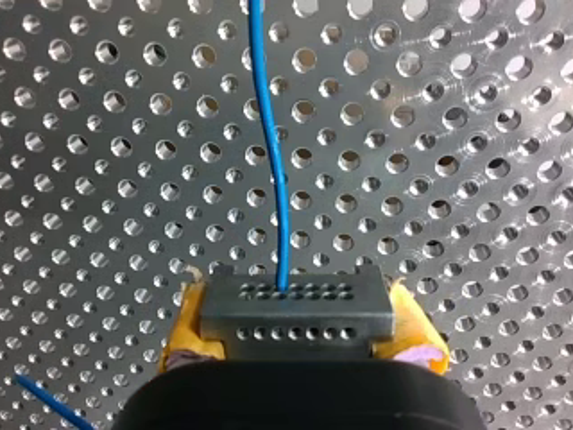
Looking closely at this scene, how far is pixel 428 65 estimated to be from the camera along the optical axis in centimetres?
20.8

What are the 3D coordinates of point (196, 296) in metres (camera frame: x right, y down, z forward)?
(-0.024, 0.021, 0.140)

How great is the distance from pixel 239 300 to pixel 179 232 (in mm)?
138

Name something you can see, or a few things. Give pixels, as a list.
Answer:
- blue cable (269, 142)

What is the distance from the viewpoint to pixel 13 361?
31.0cm

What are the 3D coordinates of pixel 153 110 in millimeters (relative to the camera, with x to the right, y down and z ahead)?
(-56, -44, 230)

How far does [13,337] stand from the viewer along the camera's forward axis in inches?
11.90

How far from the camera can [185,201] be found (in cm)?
24.8

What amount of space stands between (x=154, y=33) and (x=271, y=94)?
2.01 inches

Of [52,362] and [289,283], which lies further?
[52,362]

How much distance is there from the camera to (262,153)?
0.783 feet

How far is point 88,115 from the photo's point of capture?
235 mm

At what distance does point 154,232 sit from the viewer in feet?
0.846

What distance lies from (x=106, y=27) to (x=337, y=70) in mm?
93

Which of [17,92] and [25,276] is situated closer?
[17,92]

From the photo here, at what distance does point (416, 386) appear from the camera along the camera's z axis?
0.083 metres

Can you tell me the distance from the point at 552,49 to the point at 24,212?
240 millimetres

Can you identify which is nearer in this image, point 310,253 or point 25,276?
point 310,253
